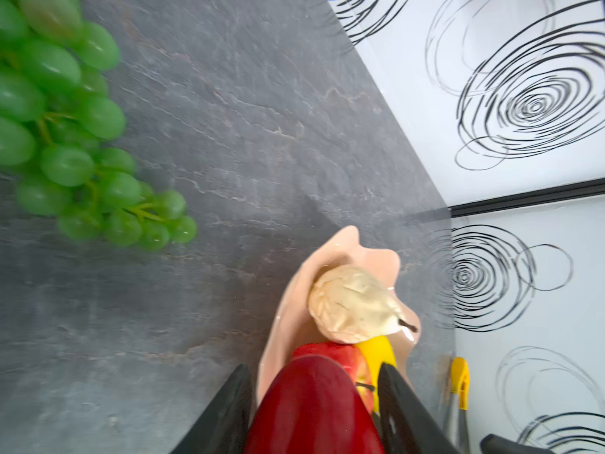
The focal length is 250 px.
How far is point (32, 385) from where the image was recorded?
5.14 inches

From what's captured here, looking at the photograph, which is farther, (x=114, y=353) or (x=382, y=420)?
(x=114, y=353)

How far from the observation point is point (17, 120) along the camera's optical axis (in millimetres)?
111

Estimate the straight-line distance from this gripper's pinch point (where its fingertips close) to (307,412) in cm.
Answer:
1.8

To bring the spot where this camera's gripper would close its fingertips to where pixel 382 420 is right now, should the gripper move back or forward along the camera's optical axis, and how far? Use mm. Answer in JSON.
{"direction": "back", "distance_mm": 30}

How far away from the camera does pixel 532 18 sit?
0.400 metres

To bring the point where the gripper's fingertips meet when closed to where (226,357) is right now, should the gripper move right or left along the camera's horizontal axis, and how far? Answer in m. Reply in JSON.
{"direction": "left", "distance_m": 0.064}

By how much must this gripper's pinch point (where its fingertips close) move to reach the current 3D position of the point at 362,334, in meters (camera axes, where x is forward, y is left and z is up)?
(0.113, -0.045, -0.031)

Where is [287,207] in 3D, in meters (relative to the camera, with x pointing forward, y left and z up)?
(0.274, 0.015, 0.019)

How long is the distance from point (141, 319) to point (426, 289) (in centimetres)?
54.8

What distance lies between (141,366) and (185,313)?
37 mm

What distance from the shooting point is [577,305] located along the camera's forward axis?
1.877ft

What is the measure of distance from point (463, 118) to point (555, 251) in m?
0.431

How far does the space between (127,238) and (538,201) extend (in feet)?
3.133

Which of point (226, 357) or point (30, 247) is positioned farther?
point (226, 357)

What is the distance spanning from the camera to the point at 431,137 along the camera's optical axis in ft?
2.059

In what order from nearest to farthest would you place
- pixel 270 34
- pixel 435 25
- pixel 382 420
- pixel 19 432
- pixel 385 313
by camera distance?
pixel 382 420 → pixel 19 432 → pixel 385 313 → pixel 270 34 → pixel 435 25

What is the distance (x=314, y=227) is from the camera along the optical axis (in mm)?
300

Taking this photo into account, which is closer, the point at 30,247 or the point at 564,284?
the point at 30,247

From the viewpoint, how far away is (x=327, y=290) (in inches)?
8.83

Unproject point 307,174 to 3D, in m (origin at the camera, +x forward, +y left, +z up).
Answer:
(0.305, -0.007, 0.059)

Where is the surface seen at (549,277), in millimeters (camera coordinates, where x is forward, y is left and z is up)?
(627, -651, -123)

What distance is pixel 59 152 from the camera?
0.118 m

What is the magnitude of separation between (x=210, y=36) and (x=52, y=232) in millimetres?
192

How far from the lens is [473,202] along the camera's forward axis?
803 millimetres

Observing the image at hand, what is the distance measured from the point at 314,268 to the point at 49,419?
17.7cm

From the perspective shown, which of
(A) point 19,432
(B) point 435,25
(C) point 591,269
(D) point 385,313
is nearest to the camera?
(A) point 19,432
